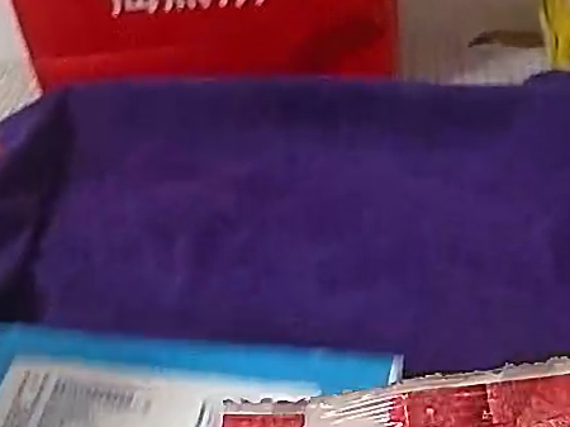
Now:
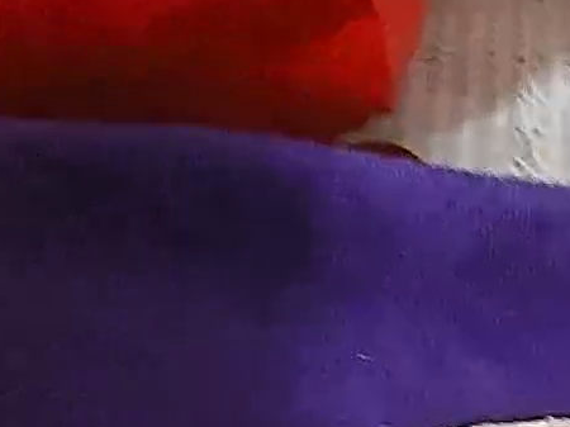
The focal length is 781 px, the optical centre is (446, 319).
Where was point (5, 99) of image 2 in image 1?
[218, 75]
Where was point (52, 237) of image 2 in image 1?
[252, 120]
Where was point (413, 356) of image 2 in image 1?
[408, 147]
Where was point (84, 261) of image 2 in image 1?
[267, 128]
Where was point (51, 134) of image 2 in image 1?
[253, 80]
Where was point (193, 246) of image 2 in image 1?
[318, 117]
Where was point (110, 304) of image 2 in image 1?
[280, 143]
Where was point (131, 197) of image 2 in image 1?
[292, 100]
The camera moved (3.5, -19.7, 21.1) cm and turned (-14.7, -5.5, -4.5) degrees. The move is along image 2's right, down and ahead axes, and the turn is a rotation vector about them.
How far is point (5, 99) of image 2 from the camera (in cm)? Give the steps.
Match in image 1: (218, 75)
Lens distortion: too large to triangulate
Estimated depth ≈ 16.9 cm
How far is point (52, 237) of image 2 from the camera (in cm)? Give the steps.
Match in image 1: (252, 120)
Lens distortion: too large to triangulate
Estimated depth ≈ 16.1 cm
